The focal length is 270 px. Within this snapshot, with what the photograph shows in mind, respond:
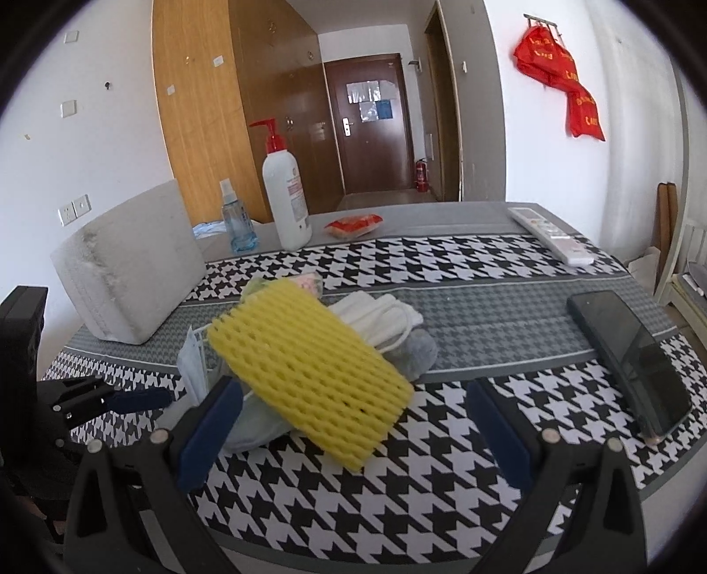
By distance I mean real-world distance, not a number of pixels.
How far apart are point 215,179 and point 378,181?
8.807ft

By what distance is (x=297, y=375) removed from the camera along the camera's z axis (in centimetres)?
13.4

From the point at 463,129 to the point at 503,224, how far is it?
1635mm

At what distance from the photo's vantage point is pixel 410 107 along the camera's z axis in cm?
283.8

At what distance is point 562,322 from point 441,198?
2784 millimetres

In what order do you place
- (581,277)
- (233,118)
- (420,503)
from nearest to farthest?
(420,503) → (581,277) → (233,118)

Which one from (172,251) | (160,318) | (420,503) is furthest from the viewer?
(172,251)

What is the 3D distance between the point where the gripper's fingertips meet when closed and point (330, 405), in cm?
2.2

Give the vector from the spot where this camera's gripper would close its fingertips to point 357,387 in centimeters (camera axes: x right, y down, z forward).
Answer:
(0.1, 1.1, 1.4)

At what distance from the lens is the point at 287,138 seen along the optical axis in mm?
1639

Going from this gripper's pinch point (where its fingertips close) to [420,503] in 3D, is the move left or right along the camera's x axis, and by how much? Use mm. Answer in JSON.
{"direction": "right", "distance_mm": 33}

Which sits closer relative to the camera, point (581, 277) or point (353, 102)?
point (581, 277)

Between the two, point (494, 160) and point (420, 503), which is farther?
point (494, 160)

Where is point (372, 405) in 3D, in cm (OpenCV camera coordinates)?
(1.0, 5.7, 14.0)

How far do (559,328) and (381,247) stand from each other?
0.768 feet

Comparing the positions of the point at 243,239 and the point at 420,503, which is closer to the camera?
the point at 420,503

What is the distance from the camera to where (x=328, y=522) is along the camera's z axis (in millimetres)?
103

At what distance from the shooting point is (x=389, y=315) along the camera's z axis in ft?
0.636

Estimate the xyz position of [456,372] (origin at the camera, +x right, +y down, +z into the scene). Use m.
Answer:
(0.070, 0.049, 0.171)

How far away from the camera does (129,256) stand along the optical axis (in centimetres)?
22.4

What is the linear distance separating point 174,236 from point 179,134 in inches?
55.77

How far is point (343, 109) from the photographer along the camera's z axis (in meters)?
2.948

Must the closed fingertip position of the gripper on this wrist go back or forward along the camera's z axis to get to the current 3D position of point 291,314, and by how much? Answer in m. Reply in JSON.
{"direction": "forward", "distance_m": 0.026}

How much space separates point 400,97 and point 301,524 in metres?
3.902

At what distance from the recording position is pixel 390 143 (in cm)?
318.1

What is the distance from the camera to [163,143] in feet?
3.657

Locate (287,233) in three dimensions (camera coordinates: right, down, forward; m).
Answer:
(-0.092, -0.094, 0.365)
